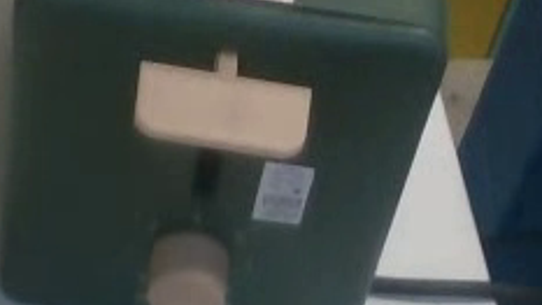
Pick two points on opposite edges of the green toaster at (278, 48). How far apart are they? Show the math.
Physical span ≈ 12.3 cm
Edges: (16, 30), (443, 60)
Span in the image = √((443 − 16)² + (60 − 30)²) = 428 px
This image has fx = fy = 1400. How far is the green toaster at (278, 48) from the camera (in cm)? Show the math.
Distance = focal length × physical span / span in the image = 1400 × 12.3 / 428 = 40.2 cm
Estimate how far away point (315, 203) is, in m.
0.46
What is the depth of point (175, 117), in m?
0.39
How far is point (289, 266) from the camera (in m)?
0.48
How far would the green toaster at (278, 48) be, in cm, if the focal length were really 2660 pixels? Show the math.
Distance = focal length × physical span / span in the image = 2660 × 12.3 / 428 = 76.4 cm
